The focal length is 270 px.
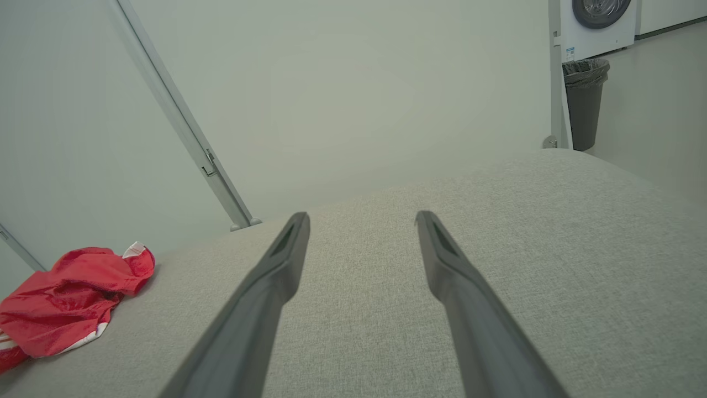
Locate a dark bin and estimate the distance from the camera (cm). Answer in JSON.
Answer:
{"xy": [584, 101], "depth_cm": 91.3}

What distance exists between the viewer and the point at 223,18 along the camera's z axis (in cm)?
61.1

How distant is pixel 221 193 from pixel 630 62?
252.4 cm

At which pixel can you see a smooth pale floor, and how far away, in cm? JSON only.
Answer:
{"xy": [657, 110], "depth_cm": 110.7}

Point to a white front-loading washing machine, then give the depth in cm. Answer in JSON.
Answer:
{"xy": [599, 19], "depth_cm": 180.2}

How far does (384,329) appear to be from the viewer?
0.752 feet

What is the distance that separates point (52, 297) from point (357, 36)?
0.718 metres

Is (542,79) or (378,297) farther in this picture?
(542,79)

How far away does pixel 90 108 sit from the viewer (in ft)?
2.330

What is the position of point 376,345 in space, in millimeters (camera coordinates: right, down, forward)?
(19, 118, 221)

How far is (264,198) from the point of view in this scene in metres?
0.829

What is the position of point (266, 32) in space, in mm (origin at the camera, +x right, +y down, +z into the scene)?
(-199, -383, 622)

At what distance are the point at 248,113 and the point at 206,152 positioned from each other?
0.577 feet

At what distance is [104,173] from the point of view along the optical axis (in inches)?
31.37

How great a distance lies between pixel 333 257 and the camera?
33.2 centimetres

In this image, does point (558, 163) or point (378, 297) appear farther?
point (558, 163)

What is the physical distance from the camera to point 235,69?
662mm

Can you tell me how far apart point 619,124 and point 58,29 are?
1.917m

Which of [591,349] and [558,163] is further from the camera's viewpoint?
[558,163]

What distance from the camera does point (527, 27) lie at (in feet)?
1.935
